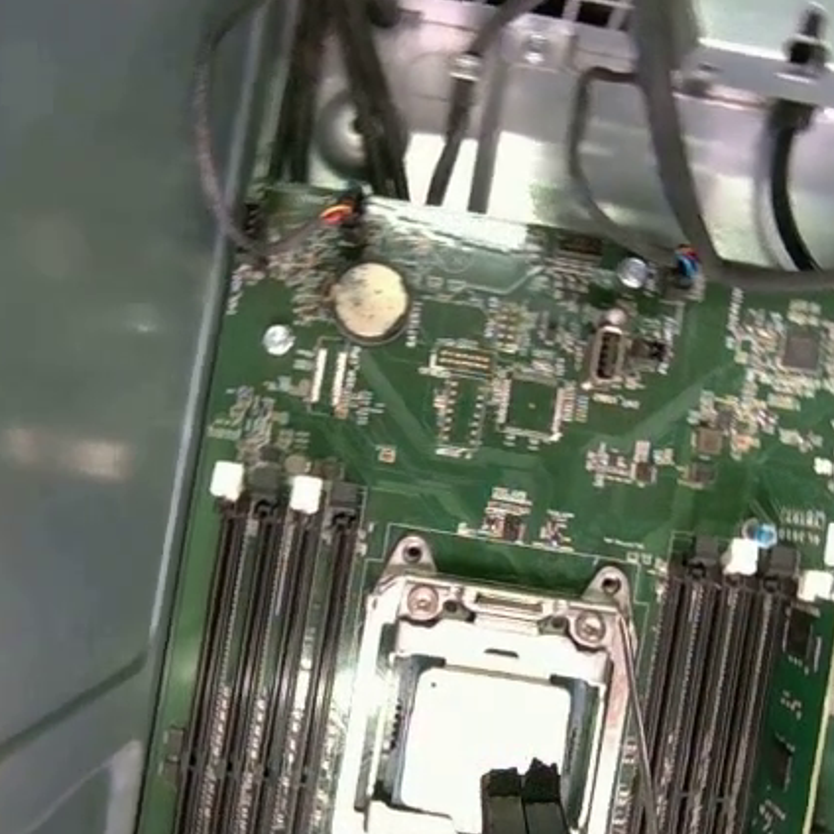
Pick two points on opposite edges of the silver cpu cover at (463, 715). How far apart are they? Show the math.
Actual size: about 7.5 cm
Endpoints: (356, 699), (623, 739)
Size in pixels = sqrt((623 - 356)^2 + (739 - 699)^2) = 270 px
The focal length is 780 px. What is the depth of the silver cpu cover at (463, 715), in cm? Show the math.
Distance = focal length * actual size / size in pixels = 780 * 7.5 / 270 = 21.7 cm
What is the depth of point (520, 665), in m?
0.211
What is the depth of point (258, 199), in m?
0.215
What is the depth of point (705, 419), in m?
0.220
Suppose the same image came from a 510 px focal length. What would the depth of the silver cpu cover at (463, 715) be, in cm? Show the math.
Distance = focal length * actual size / size in pixels = 510 * 7.5 / 270 = 14.2 cm
